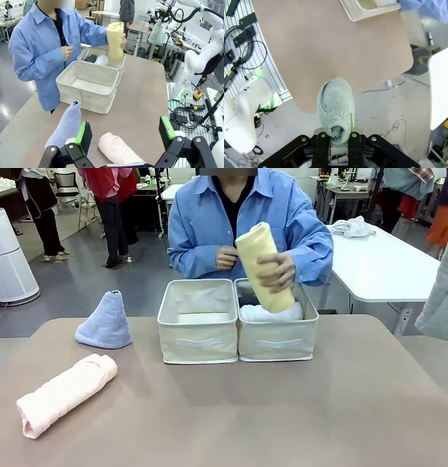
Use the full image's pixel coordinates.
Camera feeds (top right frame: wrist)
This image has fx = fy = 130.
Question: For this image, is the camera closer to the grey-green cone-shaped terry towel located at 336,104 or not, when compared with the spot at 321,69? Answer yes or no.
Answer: Yes.

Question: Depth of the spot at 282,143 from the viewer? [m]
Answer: Around 1.618 m.

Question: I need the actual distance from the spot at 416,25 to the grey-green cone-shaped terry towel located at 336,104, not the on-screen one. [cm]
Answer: Around 192.6 cm.

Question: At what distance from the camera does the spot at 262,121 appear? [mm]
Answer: Around 1479 mm.

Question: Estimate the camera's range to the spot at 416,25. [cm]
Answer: Around 140.0 cm.

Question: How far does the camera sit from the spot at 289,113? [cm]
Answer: Around 150.3 cm.

